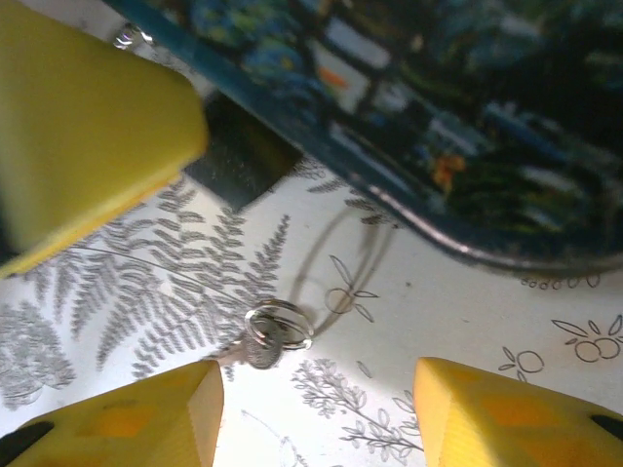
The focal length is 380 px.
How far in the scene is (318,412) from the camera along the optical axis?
0.393ft

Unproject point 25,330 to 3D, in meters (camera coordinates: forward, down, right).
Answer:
(0.179, 0.046, -0.136)

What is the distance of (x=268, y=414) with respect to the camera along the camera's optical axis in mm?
127

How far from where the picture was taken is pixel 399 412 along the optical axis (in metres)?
0.109

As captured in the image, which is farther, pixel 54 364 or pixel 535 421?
pixel 54 364

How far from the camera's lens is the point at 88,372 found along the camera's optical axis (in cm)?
16.3

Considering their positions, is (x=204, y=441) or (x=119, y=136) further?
(x=204, y=441)

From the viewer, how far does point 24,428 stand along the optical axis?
0.063 meters

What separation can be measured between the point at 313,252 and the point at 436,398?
0.054m

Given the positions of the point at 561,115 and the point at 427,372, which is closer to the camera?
the point at 561,115

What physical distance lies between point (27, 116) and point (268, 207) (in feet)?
0.254

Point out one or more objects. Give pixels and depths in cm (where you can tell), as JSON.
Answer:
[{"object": "small key", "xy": [254, 353], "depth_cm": 12.8}, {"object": "silvery key ring", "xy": [278, 326]}]

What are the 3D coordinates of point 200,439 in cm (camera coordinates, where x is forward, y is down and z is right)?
(7.7, 4.2, -2.3)

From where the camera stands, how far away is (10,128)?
1.87 inches

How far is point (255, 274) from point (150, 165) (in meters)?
0.067

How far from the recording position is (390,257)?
0.353 ft

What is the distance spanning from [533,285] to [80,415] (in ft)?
0.332

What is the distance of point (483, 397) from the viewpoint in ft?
0.230
